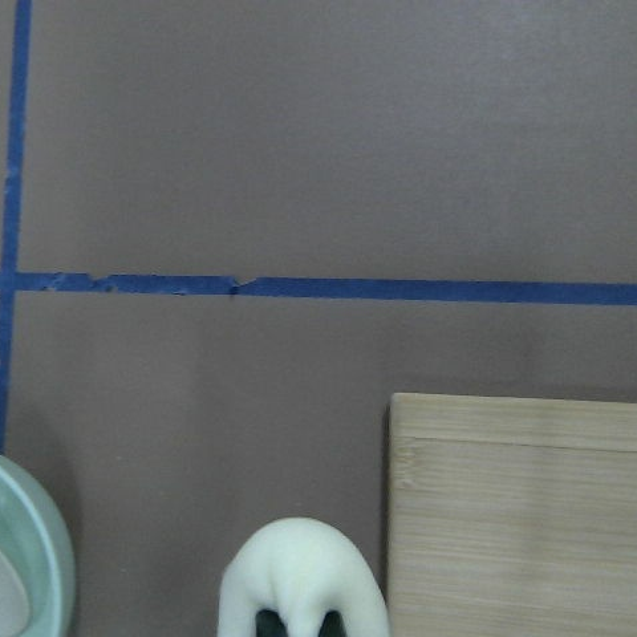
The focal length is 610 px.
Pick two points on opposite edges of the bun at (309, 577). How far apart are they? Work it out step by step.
Physical span ≈ 5.0 cm
Edges: (223, 577), (373, 577)
Span in pixels = 373 - 223 = 150 px
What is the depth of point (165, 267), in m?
0.322
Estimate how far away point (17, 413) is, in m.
0.331
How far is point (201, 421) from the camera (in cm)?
31.3
